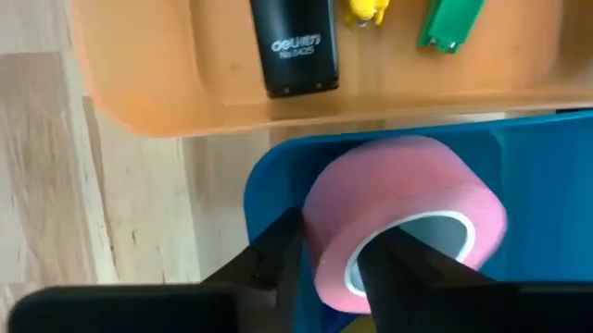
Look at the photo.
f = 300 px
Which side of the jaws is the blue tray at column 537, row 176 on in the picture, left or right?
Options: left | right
right
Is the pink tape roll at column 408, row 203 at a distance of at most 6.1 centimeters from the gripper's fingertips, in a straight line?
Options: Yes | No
Yes
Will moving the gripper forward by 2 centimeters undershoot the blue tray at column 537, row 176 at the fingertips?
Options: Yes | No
Yes
